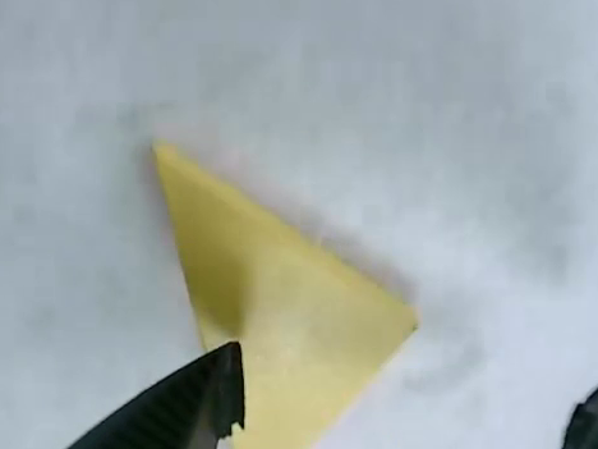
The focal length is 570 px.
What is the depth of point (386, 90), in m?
0.117
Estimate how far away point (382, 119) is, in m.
0.119
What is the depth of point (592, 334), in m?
0.140
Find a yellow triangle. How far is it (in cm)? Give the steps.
Pixel: (314, 324)
Edges: (198, 324), (366, 278)
Size in the image = sqrt((366 - 198)**2 + (324 - 278)**2) = 174 px
Real size ~ 4.1 cm
Distance from the camera = focal length * real size / size in the image = 570 * 4.1 / 174 = 13.4 cm
